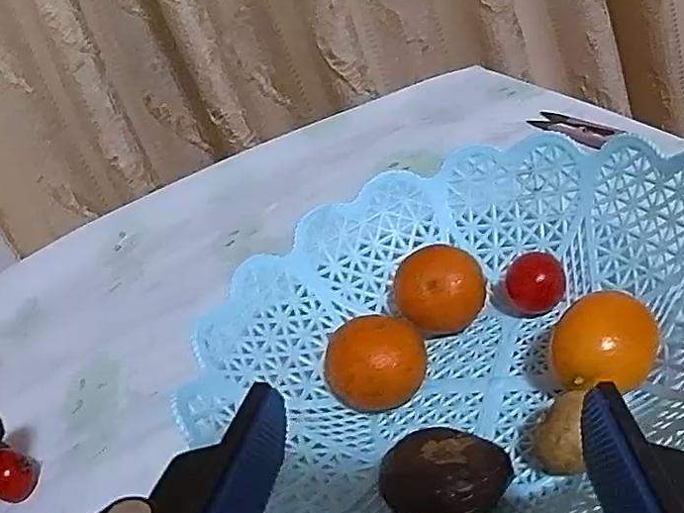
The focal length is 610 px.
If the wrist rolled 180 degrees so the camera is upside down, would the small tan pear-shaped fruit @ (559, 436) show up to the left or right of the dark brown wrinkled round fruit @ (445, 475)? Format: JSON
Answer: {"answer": "left"}
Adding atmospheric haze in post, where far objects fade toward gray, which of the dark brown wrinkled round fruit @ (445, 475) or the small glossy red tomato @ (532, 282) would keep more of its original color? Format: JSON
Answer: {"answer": "the dark brown wrinkled round fruit"}
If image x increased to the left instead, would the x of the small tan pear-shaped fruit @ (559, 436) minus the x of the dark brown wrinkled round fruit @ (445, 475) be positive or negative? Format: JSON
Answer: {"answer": "negative"}
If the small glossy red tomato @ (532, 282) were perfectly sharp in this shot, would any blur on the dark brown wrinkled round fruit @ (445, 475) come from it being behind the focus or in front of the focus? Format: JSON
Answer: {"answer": "in front of the focus"}
